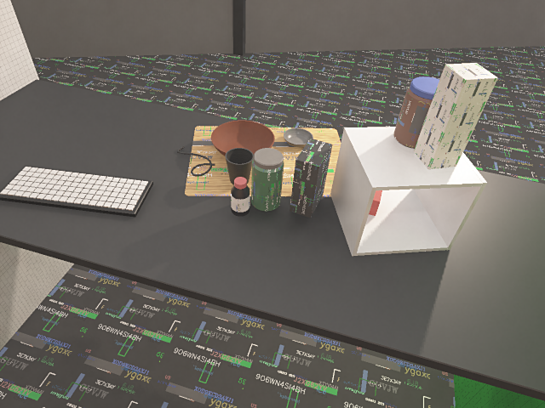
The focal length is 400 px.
**Estimate the camera's range to the bottle at (x=240, y=197).
1: 61 centimetres 2: 39 centimetres 3: 96 centimetres**
3

**How much distance lies between the jar at (x=266, y=178) and the bottle at (x=240, y=197), point to point?
1: 4 centimetres 2: 8 centimetres 3: 5 centimetres**
2

**Where along the depth axis is the bowl at (x=297, y=137), counting from the camera?
1: 78 centimetres 2: 127 centimetres**
2

**the depth at the jar at (x=266, y=178)?
1: 94 centimetres 2: 24 centimetres 3: 12 centimetres 4: 48 centimetres**
1

**How much further from the camera does the surface at (x=208, y=348) appear to be than the surface at (x=251, y=313)?
1: 132 centimetres 2: 84 centimetres**
2

**Give me the range from the camera to the surface at (x=399, y=198).
1: 72 centimetres 2: 107 centimetres**
2

**Tell me the distance from the viewpoint to the surface at (x=68, y=150).
1: 419 centimetres 2: 178 centimetres 3: 273 centimetres 4: 116 centimetres**
4

